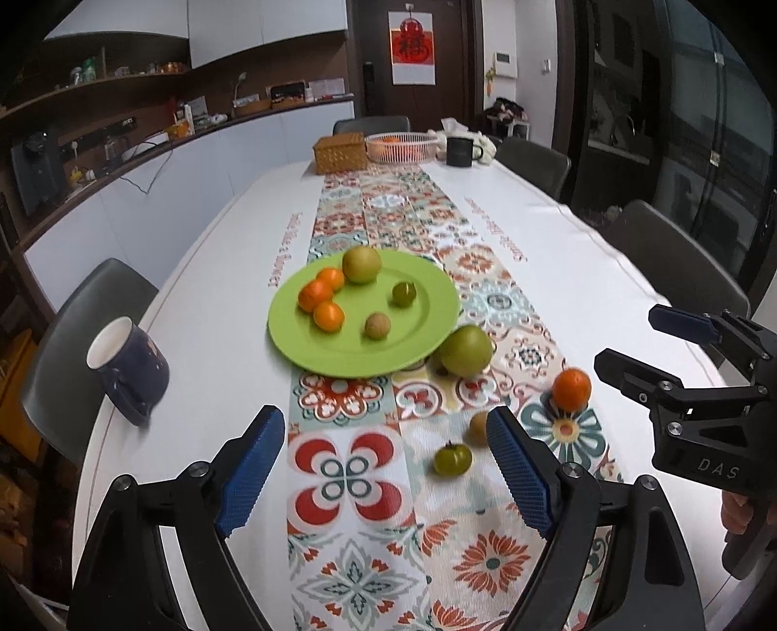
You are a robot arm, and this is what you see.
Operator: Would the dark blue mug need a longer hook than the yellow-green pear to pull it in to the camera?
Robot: no
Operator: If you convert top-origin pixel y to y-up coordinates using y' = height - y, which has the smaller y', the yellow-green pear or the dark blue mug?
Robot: the dark blue mug
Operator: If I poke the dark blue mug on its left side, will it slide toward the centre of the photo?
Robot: yes
